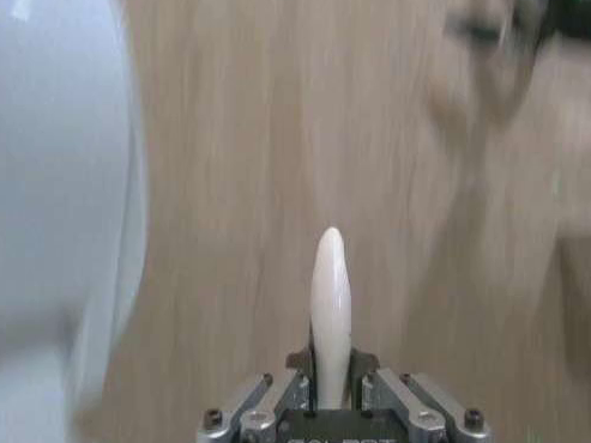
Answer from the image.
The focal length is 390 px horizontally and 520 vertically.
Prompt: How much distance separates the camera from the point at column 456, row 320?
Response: 458 mm.

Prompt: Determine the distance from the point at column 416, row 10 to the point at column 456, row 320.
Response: 295 mm.

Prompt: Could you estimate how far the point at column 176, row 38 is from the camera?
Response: 551 mm.

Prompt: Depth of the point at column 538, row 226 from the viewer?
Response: 447 mm.

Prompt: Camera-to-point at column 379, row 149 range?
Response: 487 mm.

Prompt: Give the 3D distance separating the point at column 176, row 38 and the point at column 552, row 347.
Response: 569 mm.

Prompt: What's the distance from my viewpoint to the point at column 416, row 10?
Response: 487 mm.

